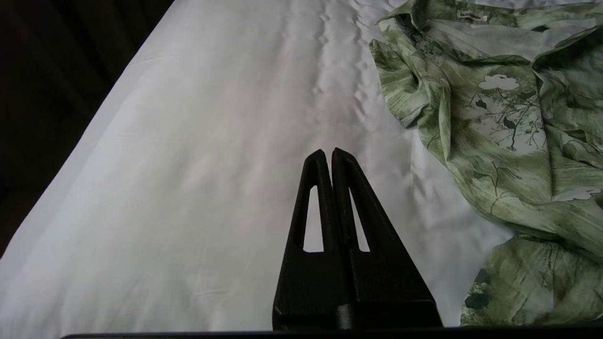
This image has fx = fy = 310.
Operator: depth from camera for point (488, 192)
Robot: The depth is 308 mm.
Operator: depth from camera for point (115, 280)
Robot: The depth is 268 mm.
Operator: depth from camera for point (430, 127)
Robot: The depth is 377 mm.
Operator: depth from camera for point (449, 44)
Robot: The depth is 513 mm.
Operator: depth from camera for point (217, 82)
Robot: The depth is 432 mm.
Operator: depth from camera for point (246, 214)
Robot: The depth is 309 mm.
